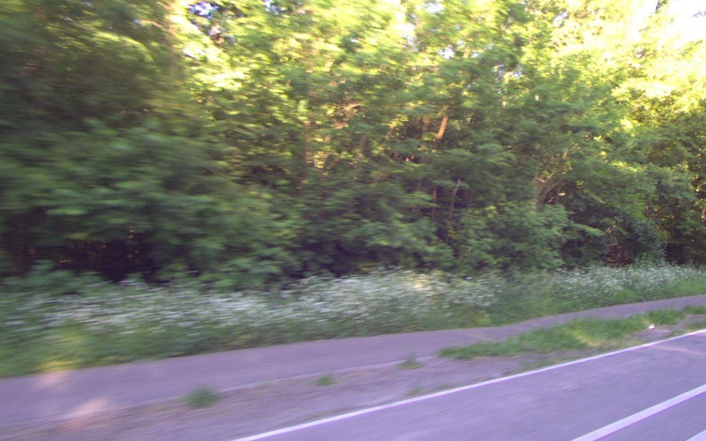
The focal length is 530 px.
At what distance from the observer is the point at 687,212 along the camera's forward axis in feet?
83.1

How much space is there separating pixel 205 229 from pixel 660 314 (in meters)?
10.9

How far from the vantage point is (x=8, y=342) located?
24.7 feet

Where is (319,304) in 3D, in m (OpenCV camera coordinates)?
(-0.64, 1.59, 10.29)

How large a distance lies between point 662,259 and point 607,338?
16.5m

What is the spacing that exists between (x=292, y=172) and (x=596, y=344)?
31.0ft

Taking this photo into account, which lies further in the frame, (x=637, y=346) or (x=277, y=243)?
(x=277, y=243)

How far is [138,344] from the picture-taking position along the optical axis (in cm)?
786

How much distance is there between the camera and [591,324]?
35.7ft

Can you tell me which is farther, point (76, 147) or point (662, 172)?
point (662, 172)

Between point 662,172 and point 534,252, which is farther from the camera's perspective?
point 662,172

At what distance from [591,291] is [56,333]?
1414 centimetres

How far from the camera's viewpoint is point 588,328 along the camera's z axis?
10.4 meters

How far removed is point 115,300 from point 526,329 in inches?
288

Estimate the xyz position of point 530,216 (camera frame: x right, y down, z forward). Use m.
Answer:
(5.16, -0.10, 15.03)

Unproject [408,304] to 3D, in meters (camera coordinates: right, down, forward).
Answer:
(1.23, 1.77, 11.31)

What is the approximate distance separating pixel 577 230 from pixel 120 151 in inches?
652

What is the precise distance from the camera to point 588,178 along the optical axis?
62.9ft

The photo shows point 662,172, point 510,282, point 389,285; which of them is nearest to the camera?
point 389,285

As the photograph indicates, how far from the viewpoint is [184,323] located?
860cm

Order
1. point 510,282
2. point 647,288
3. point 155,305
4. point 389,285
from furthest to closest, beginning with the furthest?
point 647,288, point 510,282, point 389,285, point 155,305

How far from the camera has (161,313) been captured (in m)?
8.27

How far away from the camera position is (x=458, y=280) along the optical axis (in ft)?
47.3
